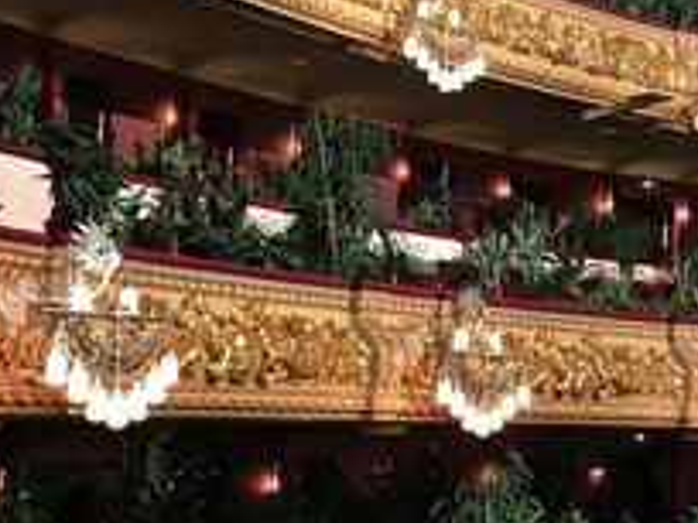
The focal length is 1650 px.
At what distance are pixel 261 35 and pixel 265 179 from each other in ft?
5.16

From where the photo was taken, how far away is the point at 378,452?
18002 mm

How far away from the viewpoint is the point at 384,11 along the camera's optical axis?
52.7 ft

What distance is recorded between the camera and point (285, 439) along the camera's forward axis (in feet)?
55.2

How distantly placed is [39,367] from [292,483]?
5.74 meters

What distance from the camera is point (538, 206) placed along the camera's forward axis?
21759 millimetres

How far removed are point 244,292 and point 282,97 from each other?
562 centimetres

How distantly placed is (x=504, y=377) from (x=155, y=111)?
471cm

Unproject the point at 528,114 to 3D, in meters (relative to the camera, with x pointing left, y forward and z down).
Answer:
(-2.11, 19.38, -1.74)

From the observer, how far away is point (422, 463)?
53.4 ft

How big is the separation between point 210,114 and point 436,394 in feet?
15.4

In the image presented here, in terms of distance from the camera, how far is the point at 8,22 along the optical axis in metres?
15.3

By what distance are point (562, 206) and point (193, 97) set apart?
6599 mm

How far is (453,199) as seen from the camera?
66.8ft

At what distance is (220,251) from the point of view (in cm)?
1366

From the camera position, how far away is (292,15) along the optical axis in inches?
590

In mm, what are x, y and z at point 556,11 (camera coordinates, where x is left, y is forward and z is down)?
(-2297, 18229, -2793)

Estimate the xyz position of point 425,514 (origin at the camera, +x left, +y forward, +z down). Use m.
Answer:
(-0.73, 15.69, 2.37)
